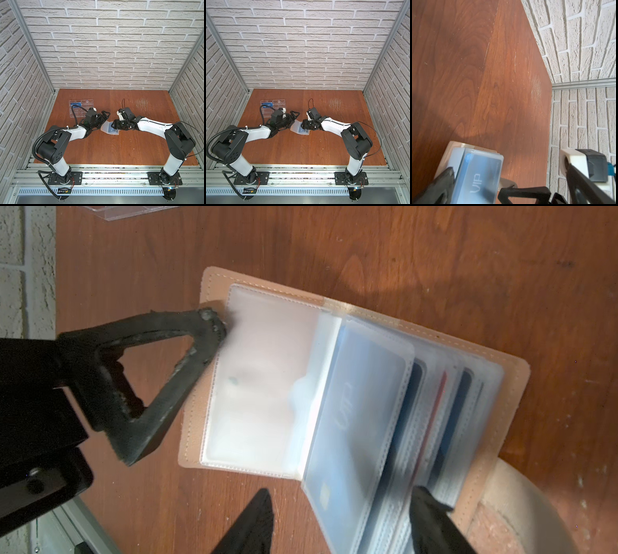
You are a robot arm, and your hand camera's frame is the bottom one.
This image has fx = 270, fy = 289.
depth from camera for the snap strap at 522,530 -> 11.1 cm
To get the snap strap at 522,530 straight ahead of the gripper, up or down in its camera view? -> down
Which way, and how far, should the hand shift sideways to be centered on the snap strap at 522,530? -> right 7.5 cm
